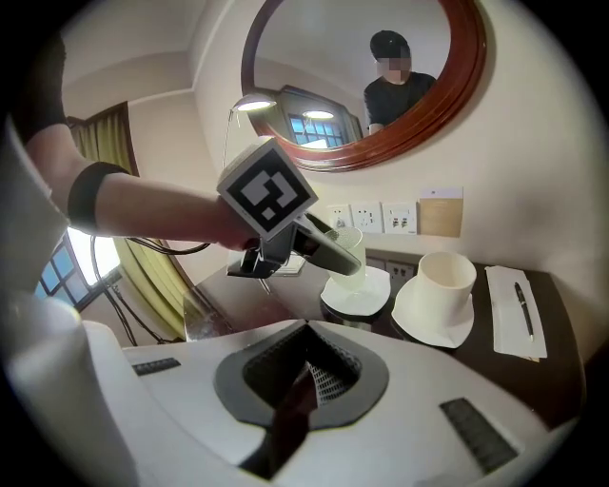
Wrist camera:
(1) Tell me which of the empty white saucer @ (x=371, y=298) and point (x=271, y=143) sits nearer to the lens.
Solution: point (x=271, y=143)
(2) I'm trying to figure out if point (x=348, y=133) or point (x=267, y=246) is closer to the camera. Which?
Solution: point (x=267, y=246)
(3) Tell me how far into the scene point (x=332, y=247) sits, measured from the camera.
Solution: 15.6 cm
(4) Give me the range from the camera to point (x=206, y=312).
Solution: 37.4 cm
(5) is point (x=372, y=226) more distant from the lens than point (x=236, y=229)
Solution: yes
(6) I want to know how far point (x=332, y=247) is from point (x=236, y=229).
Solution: 10.7 cm
